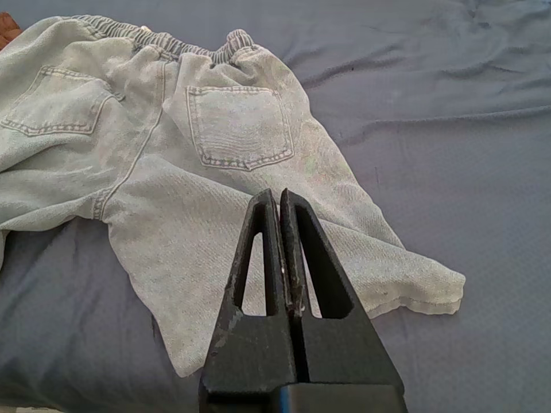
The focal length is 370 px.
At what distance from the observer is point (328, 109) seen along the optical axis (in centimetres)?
56.8

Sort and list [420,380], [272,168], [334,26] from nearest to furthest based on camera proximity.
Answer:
[420,380] < [272,168] < [334,26]

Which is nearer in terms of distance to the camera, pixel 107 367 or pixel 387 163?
pixel 107 367

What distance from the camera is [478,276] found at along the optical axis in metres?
0.42

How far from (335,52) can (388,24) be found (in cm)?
15.6

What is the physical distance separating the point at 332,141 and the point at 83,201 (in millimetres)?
318

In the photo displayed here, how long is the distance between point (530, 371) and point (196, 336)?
0.32 metres

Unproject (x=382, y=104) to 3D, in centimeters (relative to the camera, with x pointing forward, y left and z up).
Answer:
(58.1, -16.3, 15.8)

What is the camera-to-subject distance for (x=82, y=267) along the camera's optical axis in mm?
392

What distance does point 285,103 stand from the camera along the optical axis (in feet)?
1.68

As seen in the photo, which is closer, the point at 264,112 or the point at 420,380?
the point at 420,380

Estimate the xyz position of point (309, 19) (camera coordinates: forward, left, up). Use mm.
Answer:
(723, -65, 363)

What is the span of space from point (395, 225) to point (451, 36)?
464 mm

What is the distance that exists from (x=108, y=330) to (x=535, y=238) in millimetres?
493

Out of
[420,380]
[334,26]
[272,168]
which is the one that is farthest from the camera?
[334,26]

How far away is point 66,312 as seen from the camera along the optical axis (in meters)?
0.37

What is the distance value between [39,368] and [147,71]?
15.56 inches

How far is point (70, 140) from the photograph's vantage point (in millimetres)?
436

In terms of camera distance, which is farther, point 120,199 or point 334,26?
point 334,26

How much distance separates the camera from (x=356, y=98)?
1.924ft

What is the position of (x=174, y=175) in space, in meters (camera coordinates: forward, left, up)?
(0.419, 0.116, 0.036)

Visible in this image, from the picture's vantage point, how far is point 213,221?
41.4 cm

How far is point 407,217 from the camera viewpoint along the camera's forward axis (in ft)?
1.51
